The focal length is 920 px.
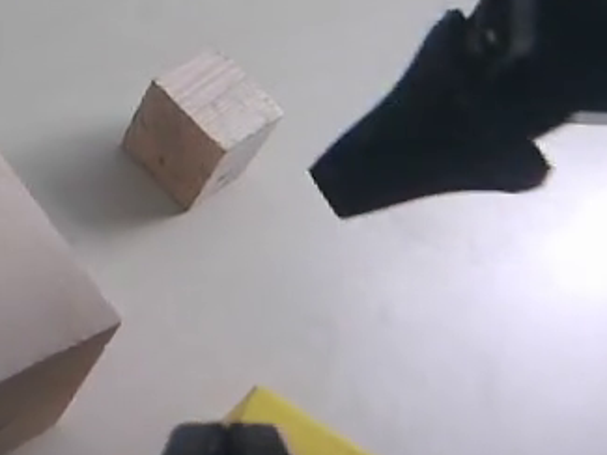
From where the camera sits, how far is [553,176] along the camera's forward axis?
2.033 feet

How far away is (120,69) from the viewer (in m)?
0.488

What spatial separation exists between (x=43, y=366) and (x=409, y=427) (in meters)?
0.207

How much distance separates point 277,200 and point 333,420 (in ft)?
0.414

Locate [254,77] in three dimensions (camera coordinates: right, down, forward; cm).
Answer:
(-2.9, -8.8, 53.8)

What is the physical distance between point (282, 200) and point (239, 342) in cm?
9.8

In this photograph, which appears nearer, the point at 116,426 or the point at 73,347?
the point at 73,347

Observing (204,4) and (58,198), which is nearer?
(58,198)

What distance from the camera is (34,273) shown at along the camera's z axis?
11.53 inches

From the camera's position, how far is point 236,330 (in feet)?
1.379

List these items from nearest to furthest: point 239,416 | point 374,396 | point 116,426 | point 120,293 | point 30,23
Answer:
point 239,416, point 116,426, point 120,293, point 374,396, point 30,23

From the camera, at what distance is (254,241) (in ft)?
1.508

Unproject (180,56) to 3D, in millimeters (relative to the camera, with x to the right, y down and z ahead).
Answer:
(-70, -97, 518)

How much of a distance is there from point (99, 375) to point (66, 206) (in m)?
0.088

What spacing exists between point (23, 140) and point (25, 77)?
4.3 cm

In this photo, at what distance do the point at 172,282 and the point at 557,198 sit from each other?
29.3 cm

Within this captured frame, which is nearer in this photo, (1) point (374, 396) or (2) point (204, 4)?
(1) point (374, 396)

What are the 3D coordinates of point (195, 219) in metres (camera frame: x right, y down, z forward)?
(-0.053, -0.004, 0.450)

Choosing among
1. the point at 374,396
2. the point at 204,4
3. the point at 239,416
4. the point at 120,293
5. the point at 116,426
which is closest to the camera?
the point at 239,416

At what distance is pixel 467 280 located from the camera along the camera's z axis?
0.517 meters

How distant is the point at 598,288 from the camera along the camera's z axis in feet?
1.865

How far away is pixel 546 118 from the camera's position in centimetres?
26.8

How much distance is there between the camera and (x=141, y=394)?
0.377m
